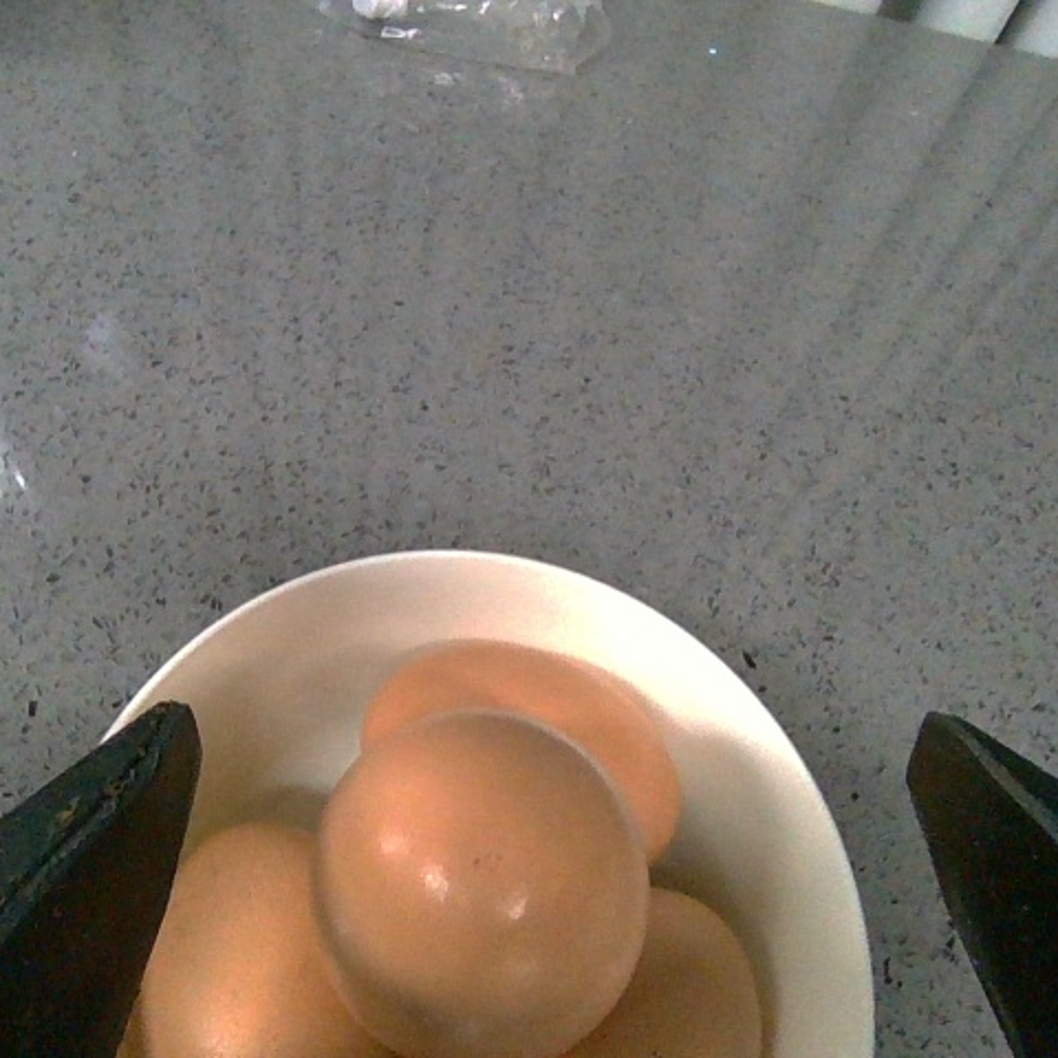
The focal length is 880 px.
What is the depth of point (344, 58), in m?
0.343
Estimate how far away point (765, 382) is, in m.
0.264
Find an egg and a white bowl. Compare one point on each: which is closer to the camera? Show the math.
Egg: pixel (481, 882), depth ≈ 9.2 cm
White bowl: pixel (281, 677), depth ≈ 15.0 cm
Compare the depths: 9.2 < 15.0
Closer to the camera: egg
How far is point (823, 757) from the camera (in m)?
0.193
